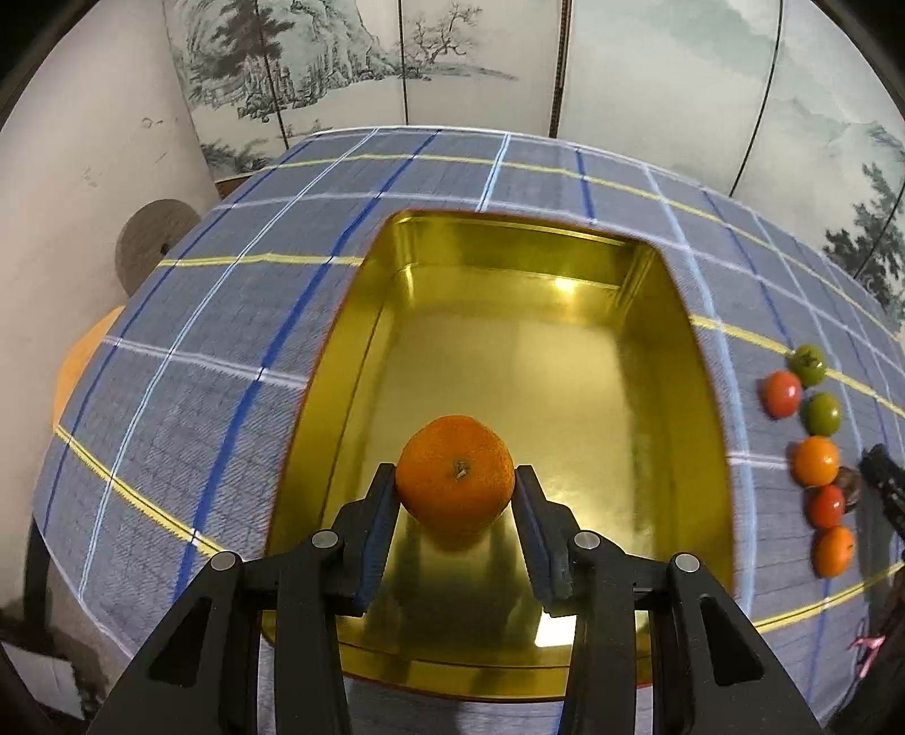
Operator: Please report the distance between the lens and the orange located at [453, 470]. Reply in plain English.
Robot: In this image, the depth of the orange located at [453, 470] is roughly 9.8 centimeters.
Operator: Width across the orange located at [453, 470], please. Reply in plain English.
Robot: The width across the orange located at [453, 470] works out to 3.7 centimeters.
